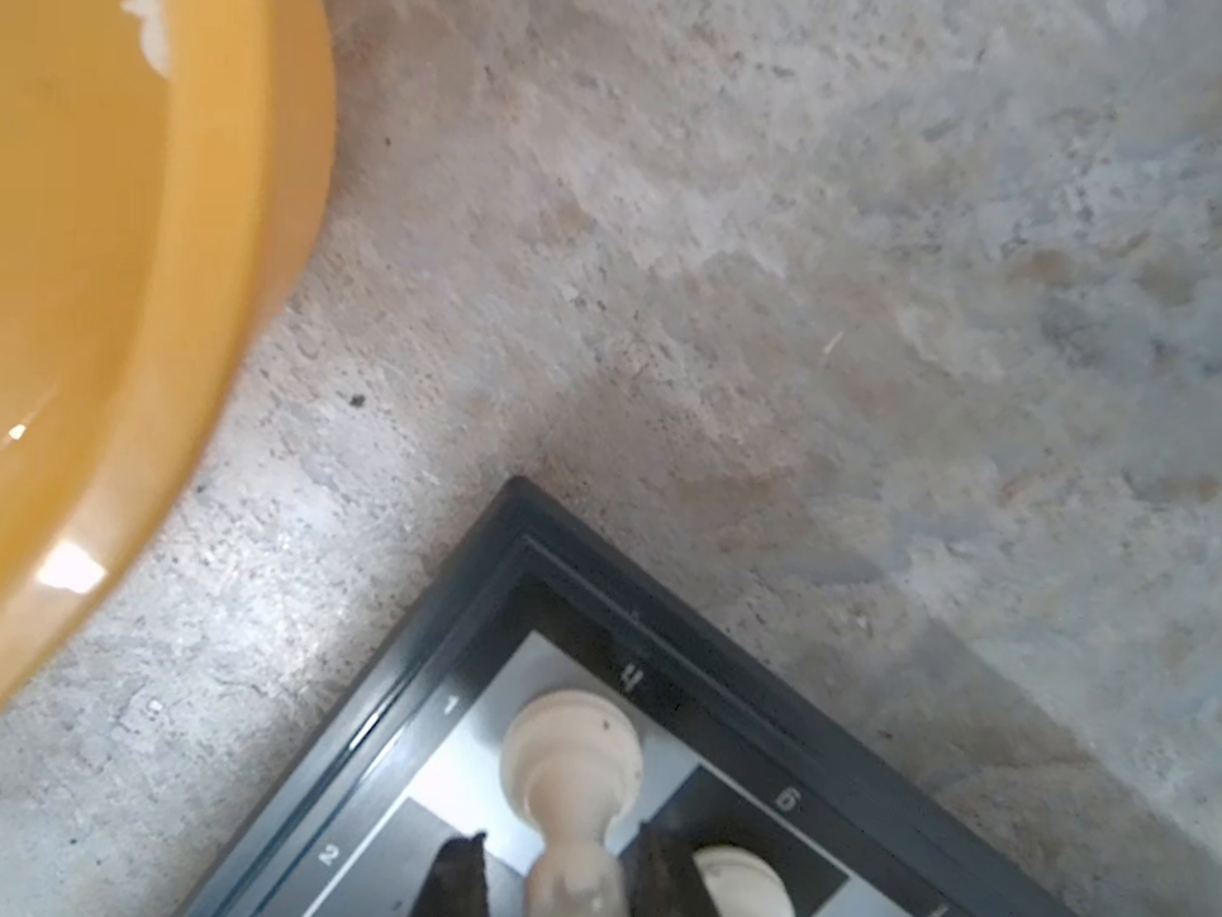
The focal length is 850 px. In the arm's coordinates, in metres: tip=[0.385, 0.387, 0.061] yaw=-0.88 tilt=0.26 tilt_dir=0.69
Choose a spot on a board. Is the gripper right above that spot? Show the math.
Board: at (889, 793)
Where the gripper would land: (548, 888)
Offset right in the picture ≈ 0.045 m
Offset up in the picture ≈ -0.001 m
Picture right, in the arm's axes = (cos(yaw), sin(yaw)) = (cos(-0.88), sin(-0.88)) = (0.637, -0.771)
Picture up, in the arm's axes = (-sin(yaw), cos(yaw)) = (0.771, 0.637)
Move = offset right · picture right + offset up · picture up = 0.045 · (0.637, -0.771) + (-0.001) · (0.771, 0.637) = (0.028, -0.035) m
Target = tip + move = (0.385, 0.387) + (0.028, -0.035) = (0.413, 0.352) m
Length of the move = √(0.028² + (-0.035)²) = 0.045 m
Lined up (within 0.02 m)? 0.045 ≥ 0.02, so no
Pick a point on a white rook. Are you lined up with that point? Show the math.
White rook: at (573, 766)
Where the gripper would land: (548, 888)
Offset right in the picture ≈ 0.003 m
Offset up in the picture ≈ 0.008 m
Picture right, in the arm's axes = (cos(yaw), sin(yaw)) = (cos(-0.88), sin(-0.88)) = (0.637, -0.771)
Picture up, in the arm's axes = (-sin(yaw), cos(yaw)) = (0.771, 0.637)
Move = offset right · picture right + offset up · picture up = 0.003 · (0.637, -0.771) + 0.008 · (0.771, 0.637) = (0.008, 0.003) m
Target = tip + move = (0.385, 0.387) + (0.008, 0.003) = (0.393, 0.390) m
Length of the move = √(0.008² + 0.003²) = 0.009 m
Lined up (within 0.02 m)? 0.009 < 0.02, so yes
